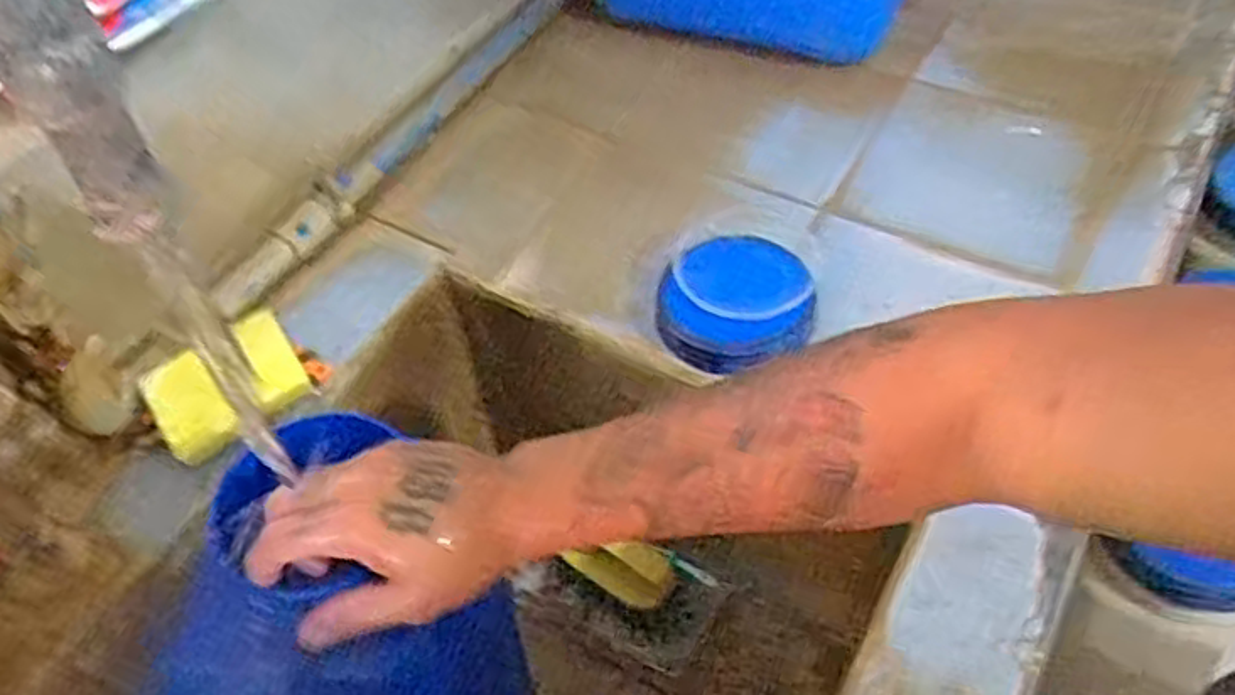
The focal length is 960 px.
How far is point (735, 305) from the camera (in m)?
0.72
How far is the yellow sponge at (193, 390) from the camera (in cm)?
68.4
